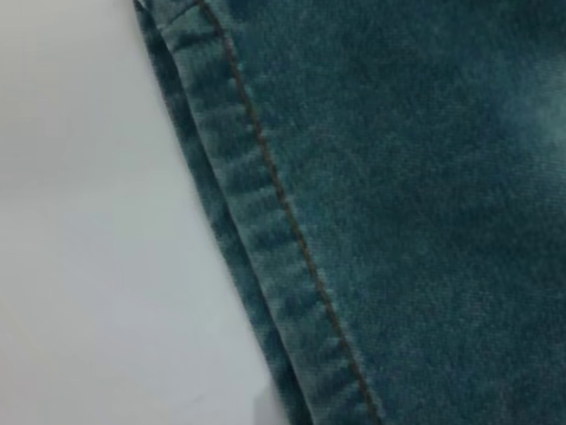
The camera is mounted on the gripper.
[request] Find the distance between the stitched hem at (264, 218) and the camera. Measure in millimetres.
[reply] Roughly 219 millimetres from the viewpoint.
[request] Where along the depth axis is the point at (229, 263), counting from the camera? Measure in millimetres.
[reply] Approximately 221 millimetres.
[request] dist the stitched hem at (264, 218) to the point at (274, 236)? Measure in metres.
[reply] Straight line: 0.006 metres.
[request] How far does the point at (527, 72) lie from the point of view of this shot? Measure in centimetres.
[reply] Its depth is about 21.0 centimetres.
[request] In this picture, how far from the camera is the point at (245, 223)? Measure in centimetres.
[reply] 22.0 centimetres, roughly.
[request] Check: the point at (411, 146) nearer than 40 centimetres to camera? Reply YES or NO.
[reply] YES
